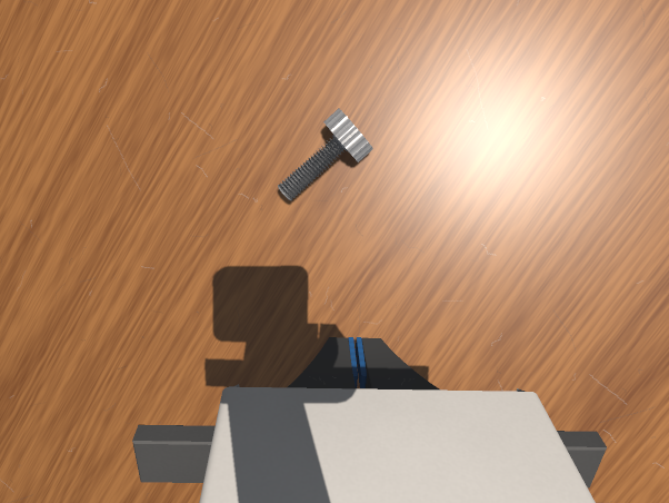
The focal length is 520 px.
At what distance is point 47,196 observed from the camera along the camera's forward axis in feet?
1.054

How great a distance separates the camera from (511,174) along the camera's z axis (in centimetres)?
28.7

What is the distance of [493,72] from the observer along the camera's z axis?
0.284 metres

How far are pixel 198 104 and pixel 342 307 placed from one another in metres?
0.148

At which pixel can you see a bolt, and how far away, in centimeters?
(313, 166), 28.0 centimeters

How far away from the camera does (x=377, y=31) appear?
289 millimetres

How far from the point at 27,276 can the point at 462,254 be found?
275 millimetres

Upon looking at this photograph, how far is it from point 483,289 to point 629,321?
0.078 m

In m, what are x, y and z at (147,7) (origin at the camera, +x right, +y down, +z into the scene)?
(-0.111, -0.144, 0.303)

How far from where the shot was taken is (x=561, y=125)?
282 mm

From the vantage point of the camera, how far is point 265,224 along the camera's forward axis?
1.004ft

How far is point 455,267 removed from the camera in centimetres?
29.5

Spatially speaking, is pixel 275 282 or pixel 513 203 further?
pixel 275 282

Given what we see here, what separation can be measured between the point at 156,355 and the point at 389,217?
0.170 metres

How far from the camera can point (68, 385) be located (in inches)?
13.04

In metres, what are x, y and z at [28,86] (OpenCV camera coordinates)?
(-0.192, -0.103, 0.316)
